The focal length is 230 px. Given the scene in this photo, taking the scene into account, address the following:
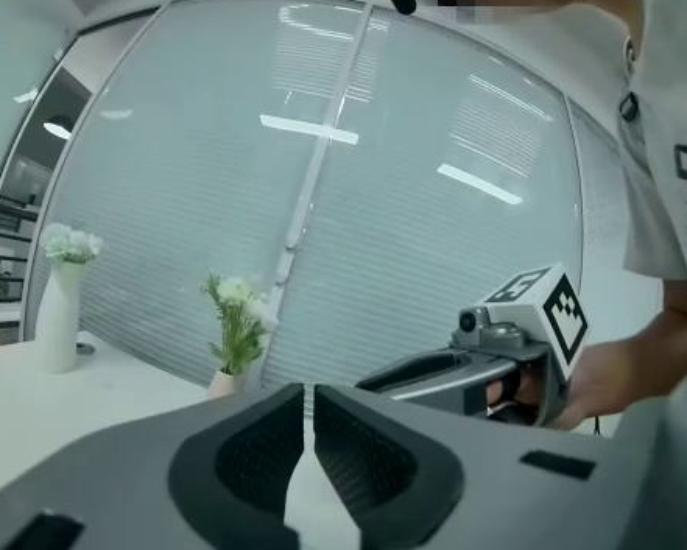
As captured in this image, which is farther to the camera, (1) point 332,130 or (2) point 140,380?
(1) point 332,130

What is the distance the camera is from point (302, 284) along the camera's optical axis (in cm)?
61.8

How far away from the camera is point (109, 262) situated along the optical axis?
0.539 meters

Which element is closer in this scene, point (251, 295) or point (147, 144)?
point (251, 295)

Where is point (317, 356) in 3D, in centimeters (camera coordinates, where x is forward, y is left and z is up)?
(61.1, 6.8, -22.0)

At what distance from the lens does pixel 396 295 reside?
649 millimetres

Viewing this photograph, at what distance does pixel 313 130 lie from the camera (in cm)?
65.0

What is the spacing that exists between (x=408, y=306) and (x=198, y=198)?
68.5cm

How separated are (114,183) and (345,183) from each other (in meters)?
0.796

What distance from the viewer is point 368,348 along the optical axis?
0.630m

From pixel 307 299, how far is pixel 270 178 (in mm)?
365

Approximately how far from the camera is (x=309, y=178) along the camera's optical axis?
2.082ft

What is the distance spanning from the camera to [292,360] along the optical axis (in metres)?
0.601

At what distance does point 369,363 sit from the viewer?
62.8 centimetres

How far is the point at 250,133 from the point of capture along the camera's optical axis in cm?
62.5

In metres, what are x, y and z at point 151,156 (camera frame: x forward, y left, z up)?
(0.578, 0.626, 0.405)

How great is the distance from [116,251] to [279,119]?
0.684 m

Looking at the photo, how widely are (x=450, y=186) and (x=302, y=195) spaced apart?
458 millimetres

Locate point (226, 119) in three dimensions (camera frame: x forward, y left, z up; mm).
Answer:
(618, 363, 512)

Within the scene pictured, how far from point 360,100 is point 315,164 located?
0.973ft

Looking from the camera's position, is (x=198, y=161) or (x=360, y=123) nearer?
(x=198, y=161)
